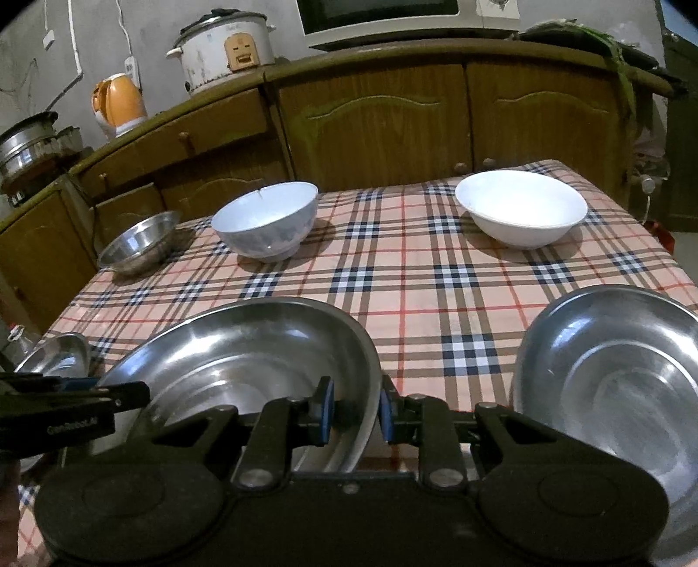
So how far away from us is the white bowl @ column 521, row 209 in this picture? 34.5 centimeters
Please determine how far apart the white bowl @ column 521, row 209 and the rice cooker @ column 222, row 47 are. 81.2 centimeters
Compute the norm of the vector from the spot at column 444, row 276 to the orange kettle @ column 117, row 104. 107.8 centimeters
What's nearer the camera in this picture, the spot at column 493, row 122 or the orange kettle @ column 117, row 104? the spot at column 493, row 122
